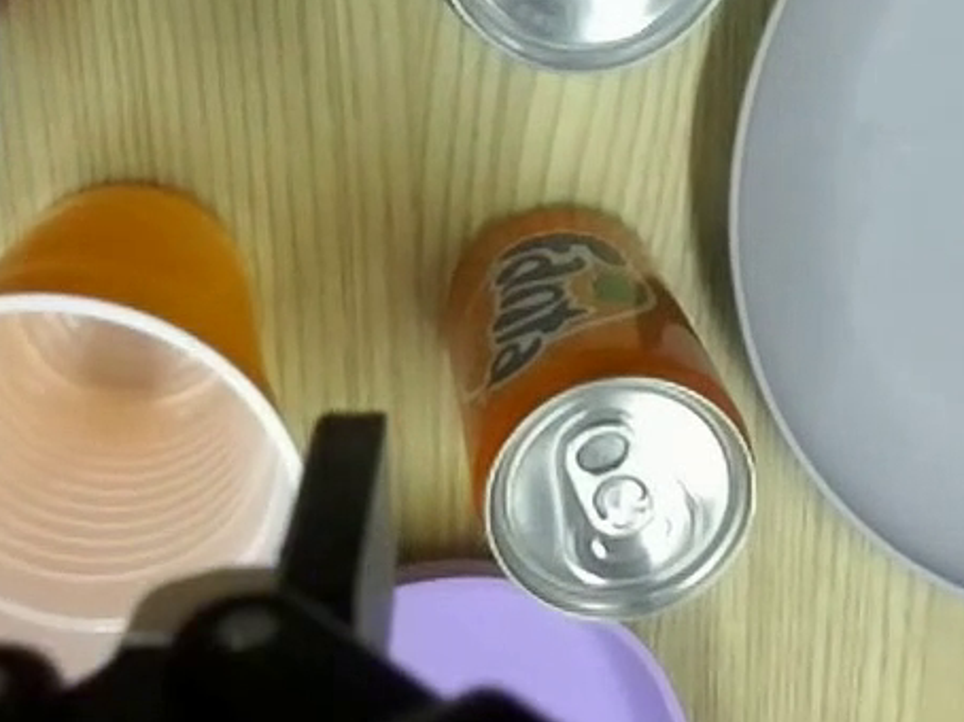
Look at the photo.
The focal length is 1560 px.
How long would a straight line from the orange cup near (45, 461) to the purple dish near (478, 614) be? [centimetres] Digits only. 13.0
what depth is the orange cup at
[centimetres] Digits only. 35.2
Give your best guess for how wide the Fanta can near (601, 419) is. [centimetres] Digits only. 4.9
